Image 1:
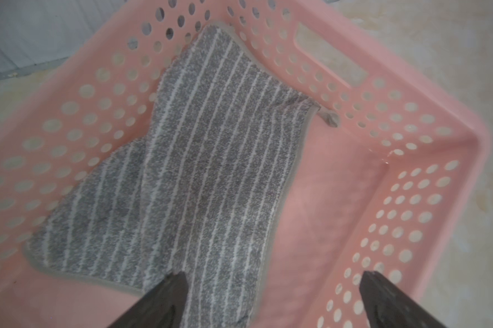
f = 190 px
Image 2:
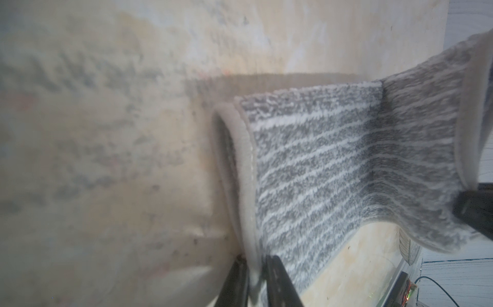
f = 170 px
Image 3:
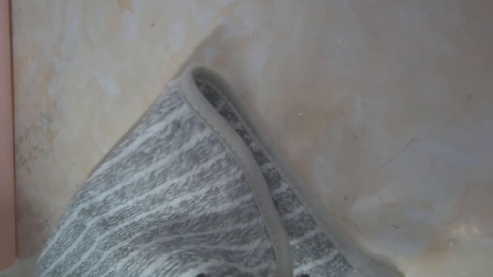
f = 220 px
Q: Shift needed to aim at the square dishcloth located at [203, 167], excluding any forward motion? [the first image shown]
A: left by 0.057 m, up by 0.008 m
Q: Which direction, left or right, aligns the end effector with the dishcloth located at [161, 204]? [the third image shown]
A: left
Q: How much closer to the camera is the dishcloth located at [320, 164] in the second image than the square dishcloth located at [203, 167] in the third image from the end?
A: 0.073 m
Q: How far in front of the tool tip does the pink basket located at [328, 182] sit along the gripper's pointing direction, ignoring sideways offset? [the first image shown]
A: 0.096 m
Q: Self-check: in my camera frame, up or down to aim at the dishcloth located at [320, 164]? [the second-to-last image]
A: up
